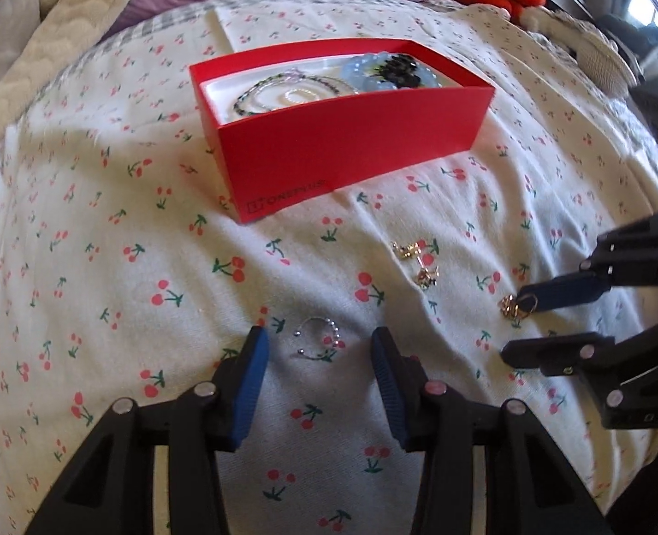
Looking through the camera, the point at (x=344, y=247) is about 13.4cm away.
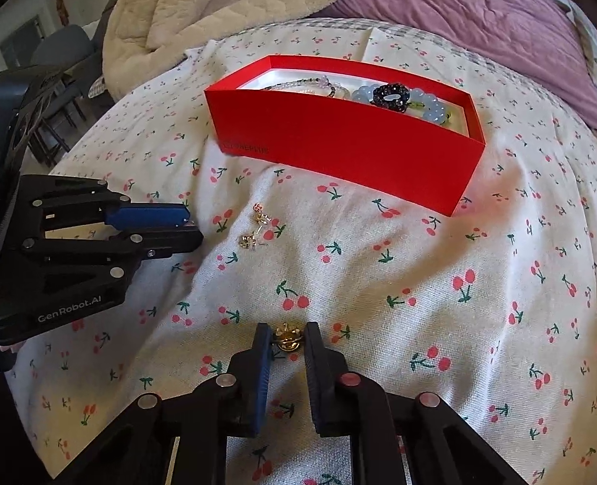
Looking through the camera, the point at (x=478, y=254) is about 11.5cm away.
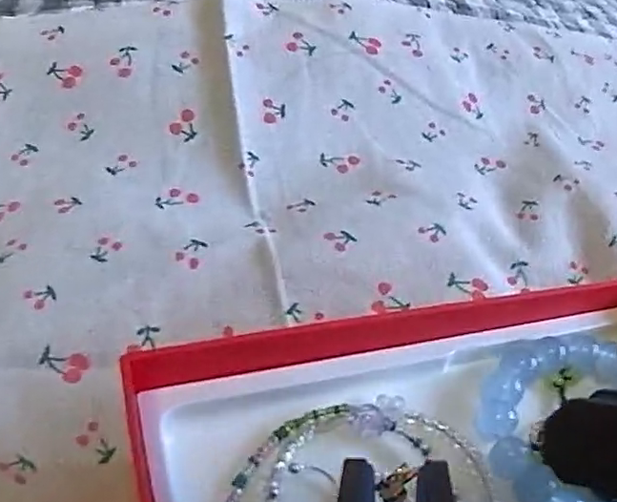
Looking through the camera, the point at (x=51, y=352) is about 18.6cm away.
